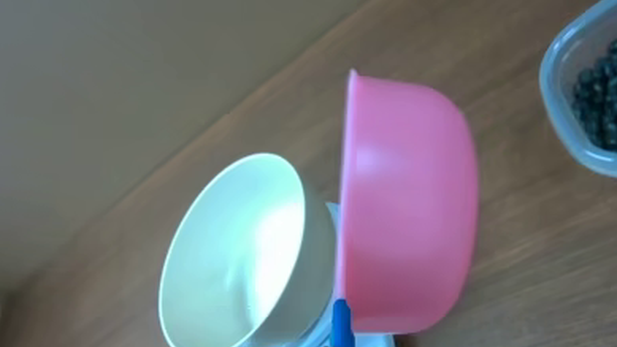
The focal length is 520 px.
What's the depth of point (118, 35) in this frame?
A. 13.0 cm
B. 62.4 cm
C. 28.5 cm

B. 62.4 cm

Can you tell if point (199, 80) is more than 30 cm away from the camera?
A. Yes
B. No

A. Yes

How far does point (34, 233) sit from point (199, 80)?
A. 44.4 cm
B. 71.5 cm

A. 44.4 cm

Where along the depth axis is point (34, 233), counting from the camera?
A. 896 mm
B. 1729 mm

A. 896 mm

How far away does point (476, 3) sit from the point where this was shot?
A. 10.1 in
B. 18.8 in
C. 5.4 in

B. 18.8 in

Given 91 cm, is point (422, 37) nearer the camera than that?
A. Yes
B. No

A. Yes

